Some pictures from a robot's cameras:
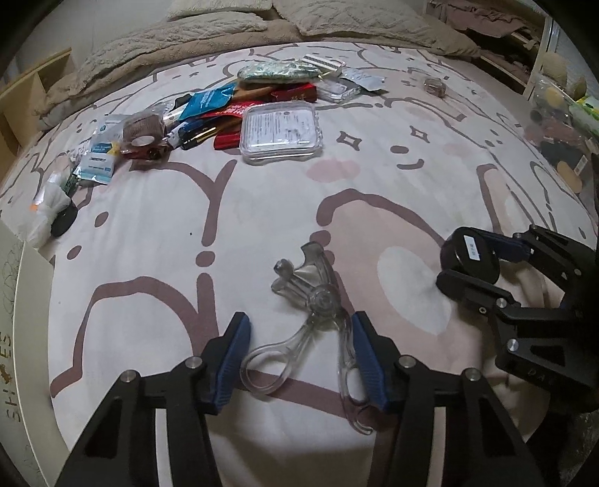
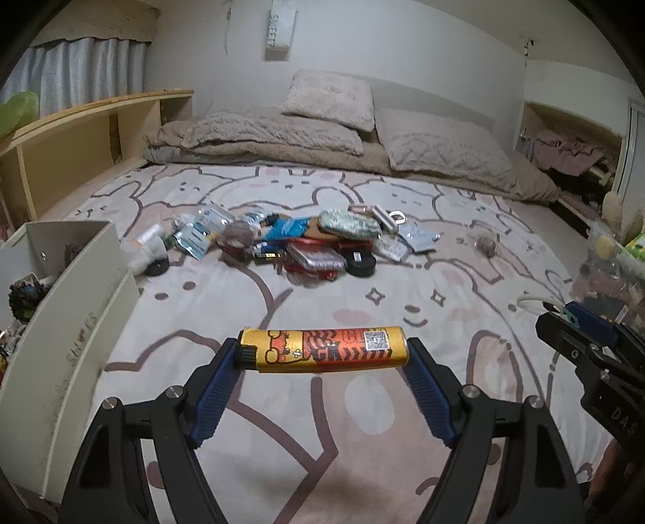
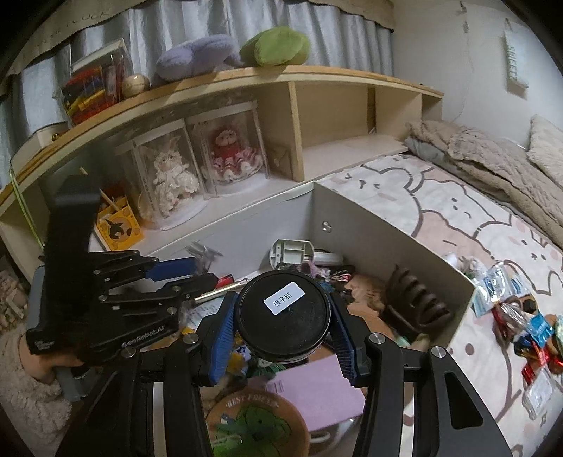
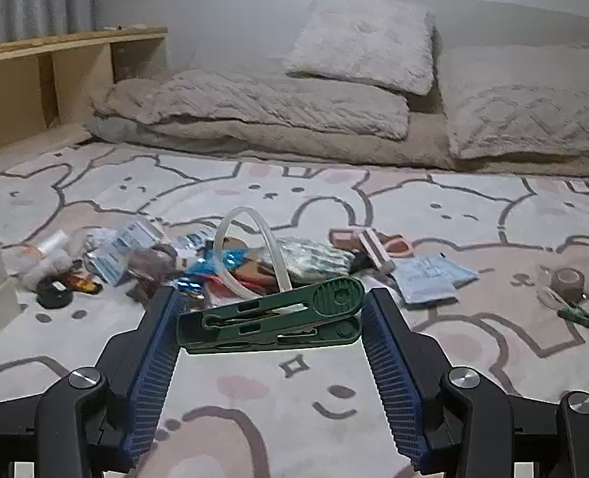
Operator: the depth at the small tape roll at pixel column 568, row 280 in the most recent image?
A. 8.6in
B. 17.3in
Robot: B.
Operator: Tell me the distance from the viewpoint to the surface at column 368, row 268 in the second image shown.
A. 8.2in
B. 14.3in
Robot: B.
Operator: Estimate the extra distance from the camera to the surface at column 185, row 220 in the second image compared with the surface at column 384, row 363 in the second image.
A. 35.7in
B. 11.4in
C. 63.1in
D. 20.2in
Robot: B.
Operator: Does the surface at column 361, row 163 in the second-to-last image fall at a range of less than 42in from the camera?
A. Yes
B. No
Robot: A.
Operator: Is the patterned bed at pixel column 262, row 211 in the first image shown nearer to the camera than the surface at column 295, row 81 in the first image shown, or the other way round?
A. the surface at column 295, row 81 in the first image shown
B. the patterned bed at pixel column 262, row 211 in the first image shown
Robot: B.
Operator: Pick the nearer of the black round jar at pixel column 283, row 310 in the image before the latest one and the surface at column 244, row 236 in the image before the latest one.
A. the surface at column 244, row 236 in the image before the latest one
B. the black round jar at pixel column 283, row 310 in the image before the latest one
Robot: B.
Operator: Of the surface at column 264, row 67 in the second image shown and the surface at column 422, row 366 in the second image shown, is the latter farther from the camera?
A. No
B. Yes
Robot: A.
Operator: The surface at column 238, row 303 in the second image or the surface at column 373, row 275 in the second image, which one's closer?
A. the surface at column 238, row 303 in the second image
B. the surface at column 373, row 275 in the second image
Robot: A.
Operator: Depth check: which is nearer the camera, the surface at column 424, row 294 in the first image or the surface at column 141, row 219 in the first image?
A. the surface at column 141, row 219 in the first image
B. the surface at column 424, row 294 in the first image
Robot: B.
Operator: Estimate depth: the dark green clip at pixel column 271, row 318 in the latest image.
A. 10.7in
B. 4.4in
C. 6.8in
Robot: B.
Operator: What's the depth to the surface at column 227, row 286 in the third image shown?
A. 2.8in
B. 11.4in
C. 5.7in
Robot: B.
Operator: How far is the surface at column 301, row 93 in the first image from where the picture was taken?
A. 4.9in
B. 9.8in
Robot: B.
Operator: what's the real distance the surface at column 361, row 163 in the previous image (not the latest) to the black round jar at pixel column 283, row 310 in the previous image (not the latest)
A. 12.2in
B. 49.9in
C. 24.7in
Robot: C.
